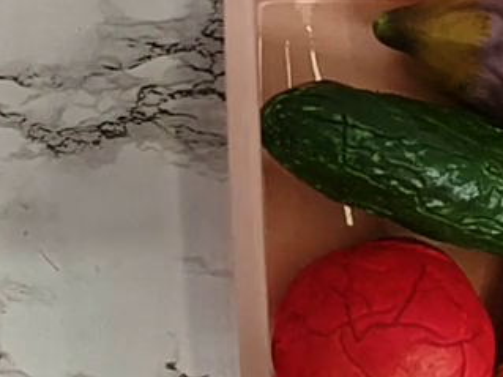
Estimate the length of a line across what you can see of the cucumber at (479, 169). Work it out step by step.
Physical size ≈ 3.7 cm
Edges: (457, 243), (493, 125)
Size in the image = √((493 − 457)² + (243 − 125)²) = 123 px
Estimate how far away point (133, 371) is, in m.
0.17
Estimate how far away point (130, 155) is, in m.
0.17
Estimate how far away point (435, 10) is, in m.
0.15
